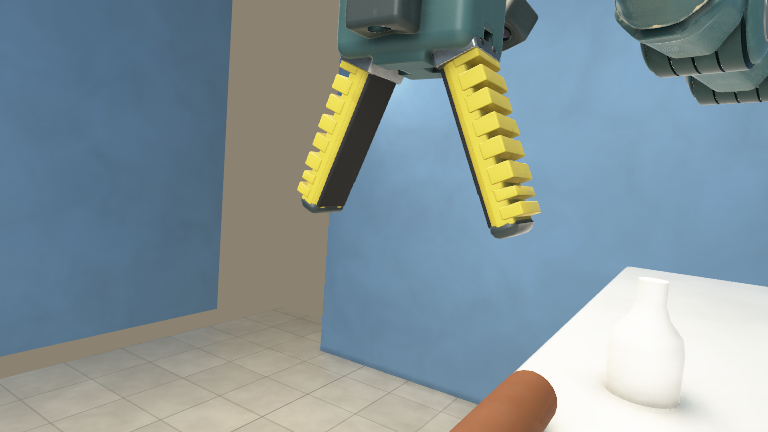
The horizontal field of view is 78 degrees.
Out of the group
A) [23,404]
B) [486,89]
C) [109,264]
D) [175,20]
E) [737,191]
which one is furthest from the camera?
[175,20]

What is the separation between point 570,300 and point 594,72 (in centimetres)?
102.3

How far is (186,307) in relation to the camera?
3.475m

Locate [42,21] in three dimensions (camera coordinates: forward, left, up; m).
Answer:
(2.545, 1.837, 1.046)

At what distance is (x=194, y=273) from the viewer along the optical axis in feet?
11.484

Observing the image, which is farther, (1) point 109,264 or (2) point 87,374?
(1) point 109,264

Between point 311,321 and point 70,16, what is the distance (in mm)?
2443

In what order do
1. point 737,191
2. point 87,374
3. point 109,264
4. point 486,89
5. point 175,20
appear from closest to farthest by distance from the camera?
point 486,89 < point 737,191 < point 87,374 < point 109,264 < point 175,20

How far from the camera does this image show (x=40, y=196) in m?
2.625

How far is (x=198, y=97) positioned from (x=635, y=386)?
11.386 feet

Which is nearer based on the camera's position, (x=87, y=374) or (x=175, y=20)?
(x=87, y=374)

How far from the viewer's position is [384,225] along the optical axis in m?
2.706

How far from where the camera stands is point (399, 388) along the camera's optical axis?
253.5 centimetres

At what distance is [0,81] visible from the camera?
2.422 metres

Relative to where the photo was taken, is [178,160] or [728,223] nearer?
[728,223]

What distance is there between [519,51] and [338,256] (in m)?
1.527

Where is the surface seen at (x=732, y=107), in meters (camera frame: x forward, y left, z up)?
(1.817, -1.338, 0.417)

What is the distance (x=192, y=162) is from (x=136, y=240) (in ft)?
2.176

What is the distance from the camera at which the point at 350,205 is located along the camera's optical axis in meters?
2.837

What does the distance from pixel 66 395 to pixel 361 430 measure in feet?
4.529

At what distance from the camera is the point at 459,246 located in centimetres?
245.4

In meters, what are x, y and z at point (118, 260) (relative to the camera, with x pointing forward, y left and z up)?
(3.022, 1.696, -0.284)

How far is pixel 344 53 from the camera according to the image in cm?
25.8
